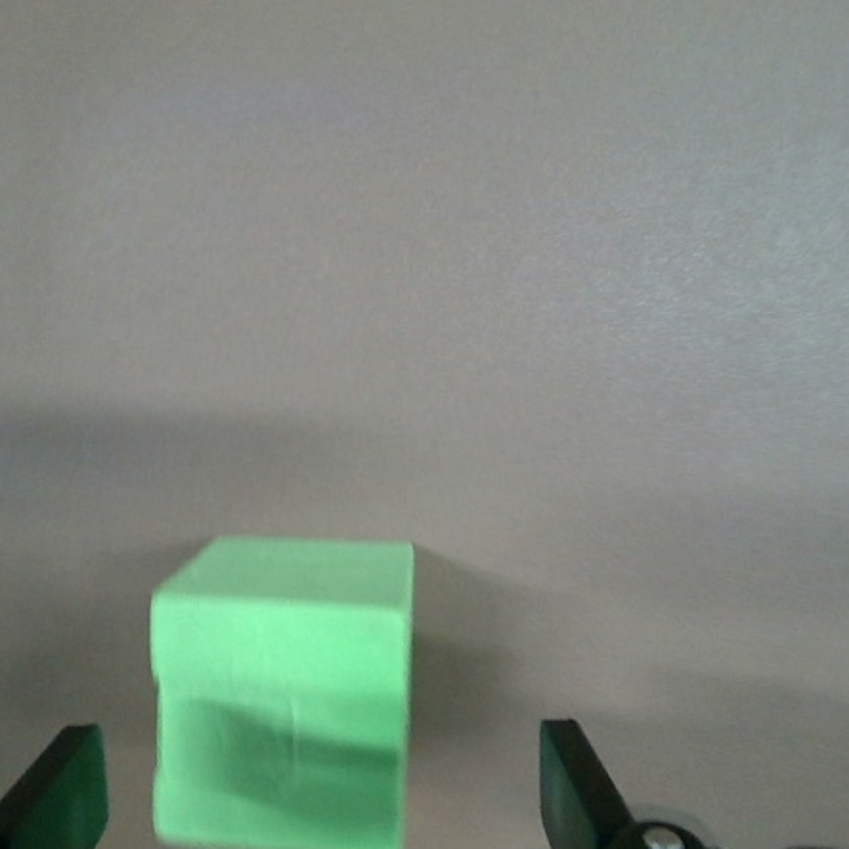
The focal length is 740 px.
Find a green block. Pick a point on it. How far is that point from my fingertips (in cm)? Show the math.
Where the fingertips would meet: at (325, 731), depth ≈ 16.4 cm
Green block: at (282, 635), depth ≈ 16.6 cm
Forward = object depth - fingertip depth = 16.6 - 16.4 = 0.2 cm
Right of the fingertips ≈ -1.0 cm
Down from the fingertips ≈ -2.1 cm
Straight-line distance = sqrt(forward^2 + right^2 + down^2) = sqrt(0.2^2 + (-1.0)^2 + (-2.1)^2) = 2.3 cm
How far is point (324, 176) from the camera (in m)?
0.20
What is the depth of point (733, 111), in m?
0.20
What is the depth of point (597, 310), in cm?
20.5
